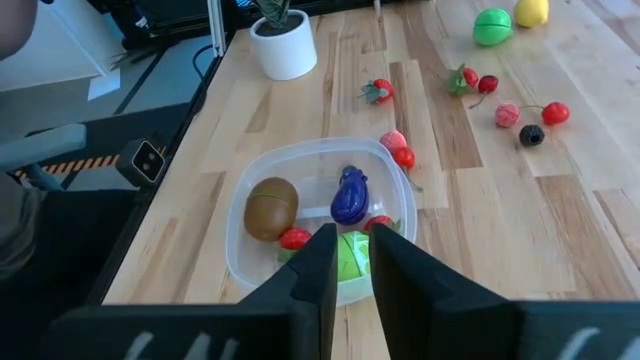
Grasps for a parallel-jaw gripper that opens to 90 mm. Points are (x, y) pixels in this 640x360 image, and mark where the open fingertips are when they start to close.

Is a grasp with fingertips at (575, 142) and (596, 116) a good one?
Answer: No

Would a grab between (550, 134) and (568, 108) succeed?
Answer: Yes

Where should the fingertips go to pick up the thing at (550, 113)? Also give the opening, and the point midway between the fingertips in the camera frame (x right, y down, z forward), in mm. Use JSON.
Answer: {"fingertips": [[534, 109], [575, 128]], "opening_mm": 48, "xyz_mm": [257, -72, 366]}

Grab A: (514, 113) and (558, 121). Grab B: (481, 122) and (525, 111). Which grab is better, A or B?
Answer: B

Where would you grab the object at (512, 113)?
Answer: [[485, 116], [527, 123]]

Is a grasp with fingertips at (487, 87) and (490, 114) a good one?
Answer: No

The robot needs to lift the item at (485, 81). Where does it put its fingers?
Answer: [[444, 80], [499, 93]]

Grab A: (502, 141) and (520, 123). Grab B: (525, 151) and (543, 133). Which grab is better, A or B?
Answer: B

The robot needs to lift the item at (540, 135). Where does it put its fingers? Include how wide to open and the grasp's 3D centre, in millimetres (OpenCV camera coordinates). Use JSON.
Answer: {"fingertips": [[508, 135], [553, 145]], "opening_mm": 44, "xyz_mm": [222, -46, 354]}

